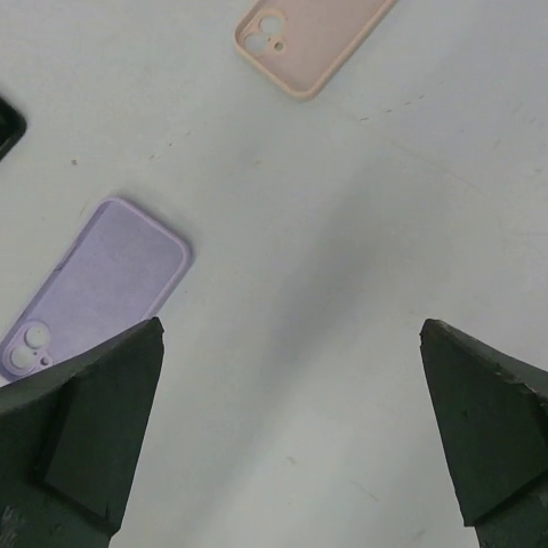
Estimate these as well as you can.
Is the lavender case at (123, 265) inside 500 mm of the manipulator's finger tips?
yes
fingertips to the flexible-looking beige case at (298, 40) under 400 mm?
yes
